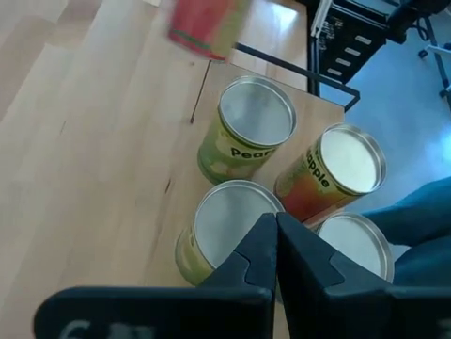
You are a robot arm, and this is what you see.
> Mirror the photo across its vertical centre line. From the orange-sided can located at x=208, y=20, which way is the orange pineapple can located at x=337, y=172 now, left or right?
left
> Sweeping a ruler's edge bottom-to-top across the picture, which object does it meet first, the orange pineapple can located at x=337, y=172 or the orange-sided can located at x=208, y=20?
the orange pineapple can
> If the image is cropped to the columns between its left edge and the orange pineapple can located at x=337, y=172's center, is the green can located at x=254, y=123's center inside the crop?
yes
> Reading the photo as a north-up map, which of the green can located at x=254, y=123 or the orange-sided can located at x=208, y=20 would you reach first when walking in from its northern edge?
the orange-sided can
